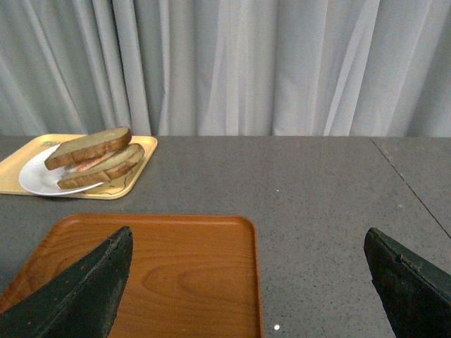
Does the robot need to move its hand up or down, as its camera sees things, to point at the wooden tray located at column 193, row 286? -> Nudge it down.
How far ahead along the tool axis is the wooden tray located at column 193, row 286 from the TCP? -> Approx. 0.153 metres.
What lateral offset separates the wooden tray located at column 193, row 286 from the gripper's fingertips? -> 0.048 metres left, approximately.
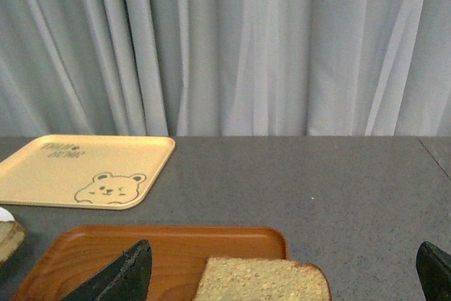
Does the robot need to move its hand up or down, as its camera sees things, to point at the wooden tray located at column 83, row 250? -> Nudge it down.
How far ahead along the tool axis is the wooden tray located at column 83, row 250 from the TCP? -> Approx. 0.239 metres.
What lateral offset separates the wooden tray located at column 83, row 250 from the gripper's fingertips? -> 0.239 metres left, approximately.
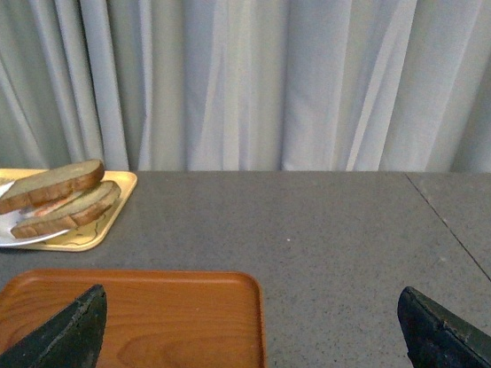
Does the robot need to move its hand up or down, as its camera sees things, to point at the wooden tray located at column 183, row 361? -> Nudge it down.
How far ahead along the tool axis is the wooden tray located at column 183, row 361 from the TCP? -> Approx. 0.152 metres.
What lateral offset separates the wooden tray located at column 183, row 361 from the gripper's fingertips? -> 0.048 metres left, approximately.
